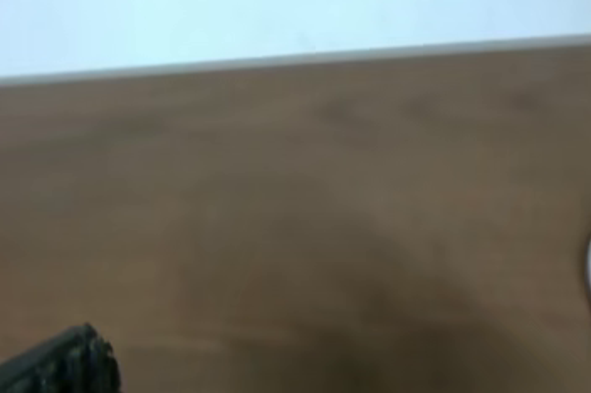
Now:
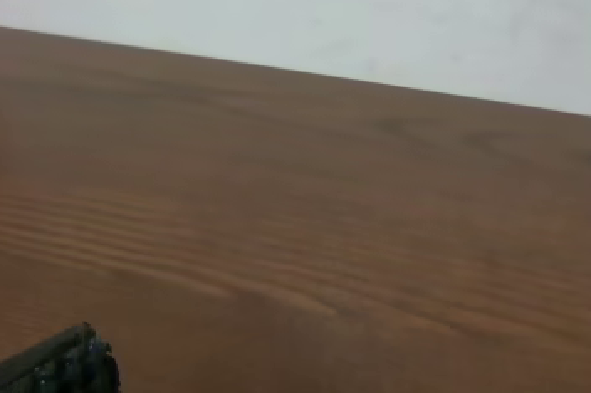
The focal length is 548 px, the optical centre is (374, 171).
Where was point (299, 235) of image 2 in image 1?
[272, 266]
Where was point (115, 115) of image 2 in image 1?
[79, 170]
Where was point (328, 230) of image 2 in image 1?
[295, 254]
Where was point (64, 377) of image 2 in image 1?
on the gripper
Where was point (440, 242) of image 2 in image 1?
[394, 240]
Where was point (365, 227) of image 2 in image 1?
[327, 241]
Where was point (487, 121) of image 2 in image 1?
[425, 79]
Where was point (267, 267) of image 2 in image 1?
[251, 307]
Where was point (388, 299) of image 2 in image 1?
[356, 313]
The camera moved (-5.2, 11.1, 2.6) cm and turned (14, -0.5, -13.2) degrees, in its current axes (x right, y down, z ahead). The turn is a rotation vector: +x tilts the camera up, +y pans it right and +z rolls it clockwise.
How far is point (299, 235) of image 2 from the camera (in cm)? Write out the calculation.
In image 1: (272, 266)
Lens distortion: small
Without the rotation = (272, 266) rotated by (-14, 0.5, 13.2) degrees = (233, 383)
Shift in y = 383 - 235 = 148 px
Pixels from centre = 383 - 171 = 212 px
Depth = (focal length × move down - pixels from centre × move ahead) / shift = (548 × 11.1 - 212 × 2.6) / 148 = (6082.8 - 551.2) / 148 = 5531.6 / 148 = 37.4 cm
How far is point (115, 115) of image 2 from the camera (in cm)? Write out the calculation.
In image 1: (79, 170)
Lens distortion: small
Without the rotation = (79, 170) rotated by (-14, 0.5, 13.2) degrees = (74, 236)
Shift in y = 236 - 115 = 121 px
Pixels from centre = 236 - 171 = 65 px
Depth = (focal length × move down - pixels from centre × move ahead) / shift = (548 × 11.1 - 65 × 2.6) / 121 = (6082.8 - 169) / 121 = 5913.8 / 121 = 48.9 cm
